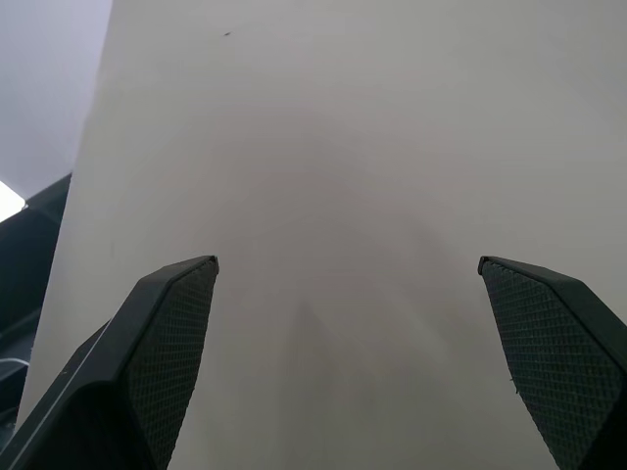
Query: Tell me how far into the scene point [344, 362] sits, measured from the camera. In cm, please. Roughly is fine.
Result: Around 11 cm.
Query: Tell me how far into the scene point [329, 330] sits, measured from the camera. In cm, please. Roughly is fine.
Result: Around 13 cm.
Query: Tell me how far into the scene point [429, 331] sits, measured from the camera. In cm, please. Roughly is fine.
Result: Around 10 cm.
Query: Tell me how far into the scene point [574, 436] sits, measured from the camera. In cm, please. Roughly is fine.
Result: Around 7 cm.
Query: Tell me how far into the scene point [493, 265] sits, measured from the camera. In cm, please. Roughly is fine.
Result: Around 10 cm.
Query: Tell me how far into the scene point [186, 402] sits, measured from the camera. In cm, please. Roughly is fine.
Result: Around 8 cm.
